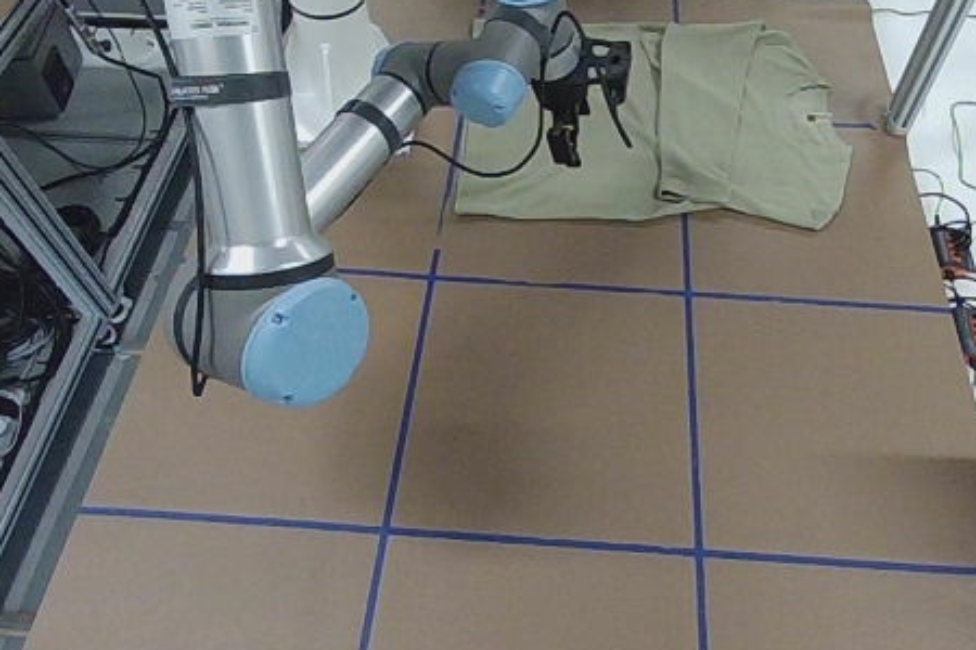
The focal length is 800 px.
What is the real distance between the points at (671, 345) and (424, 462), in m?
0.396
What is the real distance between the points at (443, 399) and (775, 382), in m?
0.473
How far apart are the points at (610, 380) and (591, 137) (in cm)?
49.8
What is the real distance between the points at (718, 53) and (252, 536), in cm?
119.1
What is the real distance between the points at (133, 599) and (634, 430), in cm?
66.2
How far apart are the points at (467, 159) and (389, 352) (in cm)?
40.3
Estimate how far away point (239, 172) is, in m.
0.643
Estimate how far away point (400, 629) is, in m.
0.951
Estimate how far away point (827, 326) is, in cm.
119.8
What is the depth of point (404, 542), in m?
1.008
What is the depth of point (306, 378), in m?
0.683
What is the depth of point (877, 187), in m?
1.361
